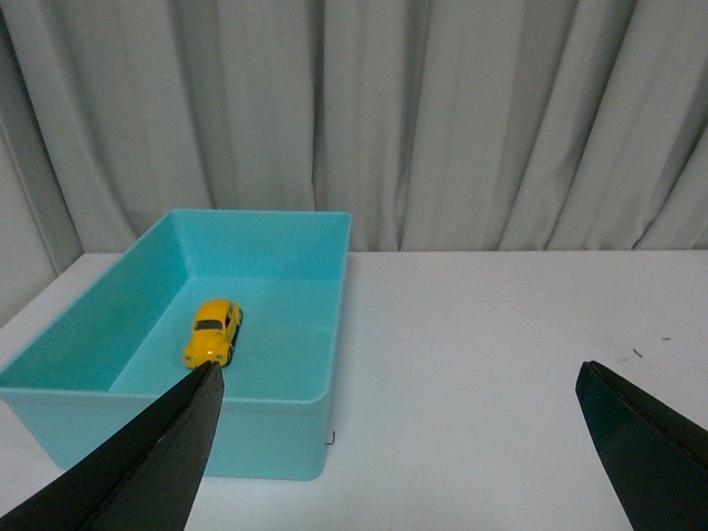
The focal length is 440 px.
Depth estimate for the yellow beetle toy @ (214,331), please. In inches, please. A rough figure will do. 17
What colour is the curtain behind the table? The curtain is grey.
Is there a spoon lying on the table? No, there is no spoon on the table.
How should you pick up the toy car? Grip it gently by its sides.
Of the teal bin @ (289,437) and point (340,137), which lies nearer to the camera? teal bin @ (289,437)
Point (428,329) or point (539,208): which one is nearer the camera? point (428,329)
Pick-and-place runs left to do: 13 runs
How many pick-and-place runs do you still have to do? I still have 13 runs to do.
